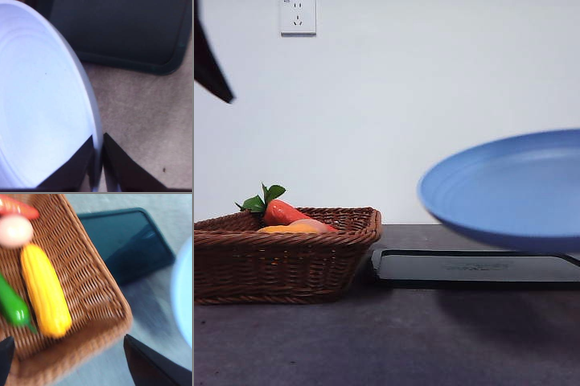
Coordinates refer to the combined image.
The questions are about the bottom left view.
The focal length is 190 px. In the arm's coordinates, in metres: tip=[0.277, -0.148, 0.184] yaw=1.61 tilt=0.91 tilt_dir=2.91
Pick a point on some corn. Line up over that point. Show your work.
Corn: pixel (44, 296)
Going straight down, the gripper lands at: (39, 366)
Offset right in the image ~ -0.001 m
Offset up in the image ~ 0.083 m
Image right, in the arm's axes = (cos(yaw), sin(yaw)) = (cos(1.61), sin(1.61)) = (-0.039, 0.999)
Image up, in the arm's axes = (-sin(yaw), cos(yaw)) = (-0.999, -0.039)
Move = offset right * image right + offset up * image up = -0.001 * (-0.039, 0.999) + 0.083 * (-0.999, -0.039) = (-0.083, -0.004) m
Goal = tip + move = (0.277, -0.148) + (-0.083, -0.004) = (0.194, -0.152) m
Length of the move = sqrt((-0.083)**2 + (-0.004)**2) = 0.083 m
Lined up already (within 0.02 m)? 0.083 >= 0.02, so no
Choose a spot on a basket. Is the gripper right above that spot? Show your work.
Basket: pixel (101, 294)
Going straight down, the gripper lands at: (39, 366)
Offset right in the image ~ 0.086 m
Offset up in the image ~ 0.107 m
Image right, in the arm's axes = (cos(yaw), sin(yaw)) = (cos(1.61), sin(1.61)) = (-0.039, 0.999)
Image up, in the arm's axes = (-sin(yaw), cos(yaw)) = (-0.999, -0.039)
Move = offset right * image right + offset up * image up = 0.086 * (-0.039, 0.999) + 0.107 * (-0.999, -0.039) = (-0.110, 0.082) m
Goal = tip + move = (0.277, -0.148) + (-0.110, 0.082) = (0.167, -0.066) m
Length of the move = sqrt((-0.110)**2 + 0.082**2) = 0.137 m
Lined up (within 0.02 m)? 0.137 >= 0.02, so no
